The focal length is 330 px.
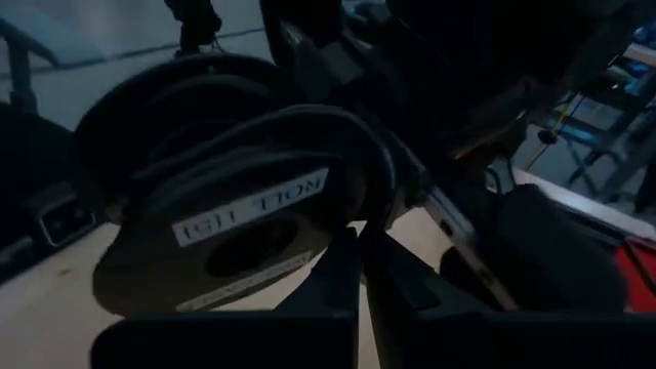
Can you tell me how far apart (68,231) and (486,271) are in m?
0.355

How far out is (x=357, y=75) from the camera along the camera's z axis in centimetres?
12.0

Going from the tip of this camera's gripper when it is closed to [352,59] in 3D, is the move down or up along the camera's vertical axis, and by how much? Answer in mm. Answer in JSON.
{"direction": "up", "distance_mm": 66}

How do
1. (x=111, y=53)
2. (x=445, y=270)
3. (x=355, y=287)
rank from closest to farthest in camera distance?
(x=355, y=287) < (x=445, y=270) < (x=111, y=53)

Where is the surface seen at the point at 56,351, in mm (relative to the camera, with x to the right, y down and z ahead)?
(-205, 124, 247)

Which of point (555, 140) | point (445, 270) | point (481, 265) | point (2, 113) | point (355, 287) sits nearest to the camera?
point (355, 287)

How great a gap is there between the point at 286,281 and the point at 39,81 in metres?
2.174

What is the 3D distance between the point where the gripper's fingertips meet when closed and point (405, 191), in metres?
0.023

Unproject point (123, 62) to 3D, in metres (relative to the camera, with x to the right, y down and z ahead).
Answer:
(-1.367, -0.818, 2.181)

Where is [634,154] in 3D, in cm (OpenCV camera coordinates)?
(202.0, -20.9, 218.7)

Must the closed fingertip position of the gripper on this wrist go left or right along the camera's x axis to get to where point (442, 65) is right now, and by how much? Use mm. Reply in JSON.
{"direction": "right", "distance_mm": 28}

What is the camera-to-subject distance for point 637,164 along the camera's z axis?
2160 mm

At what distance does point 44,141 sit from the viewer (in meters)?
0.581

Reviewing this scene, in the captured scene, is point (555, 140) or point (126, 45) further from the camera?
point (126, 45)

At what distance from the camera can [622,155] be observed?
2.270 metres

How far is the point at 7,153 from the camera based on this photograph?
1.768 feet

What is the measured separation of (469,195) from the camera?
0.108 m

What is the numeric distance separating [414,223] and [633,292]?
30.6cm

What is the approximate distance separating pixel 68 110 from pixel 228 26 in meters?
2.008

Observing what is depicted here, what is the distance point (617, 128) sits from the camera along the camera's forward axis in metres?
2.398

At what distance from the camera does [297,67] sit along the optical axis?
0.425 feet

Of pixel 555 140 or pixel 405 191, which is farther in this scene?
pixel 555 140

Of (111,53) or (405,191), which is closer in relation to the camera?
(405,191)

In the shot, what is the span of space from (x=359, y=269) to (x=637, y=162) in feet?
9.501

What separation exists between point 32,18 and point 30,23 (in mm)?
20

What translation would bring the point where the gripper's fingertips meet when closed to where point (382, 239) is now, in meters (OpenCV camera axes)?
(0.004, -0.004, -0.016)

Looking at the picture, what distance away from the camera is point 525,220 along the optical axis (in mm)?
89
